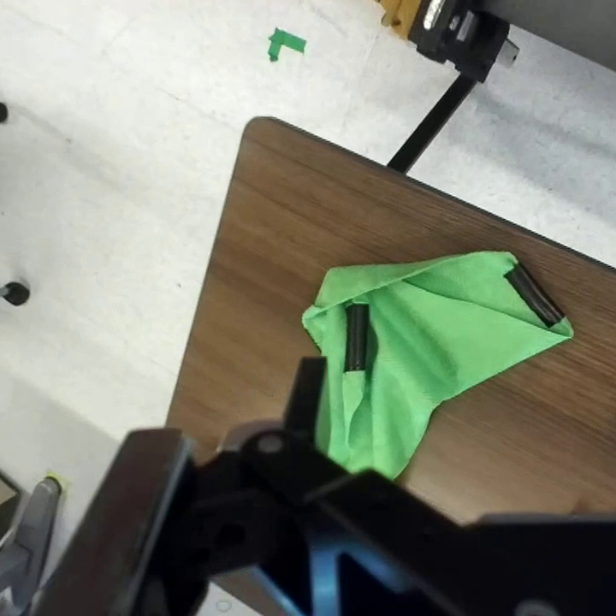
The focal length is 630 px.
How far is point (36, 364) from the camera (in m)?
1.662
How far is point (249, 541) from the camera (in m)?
0.111
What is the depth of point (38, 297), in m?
1.590
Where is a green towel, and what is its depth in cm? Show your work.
Pixel: (454, 326)
Opposite edges: (350, 267), (453, 396)
Size in pixels = √((453 − 350)² + (396 − 267)²) = 165 px
True size ≈ 12.6 cm
Distance from the camera = focal length × true size ÷ size in pixels = 630 × 12.6 ÷ 165 = 48.1 cm
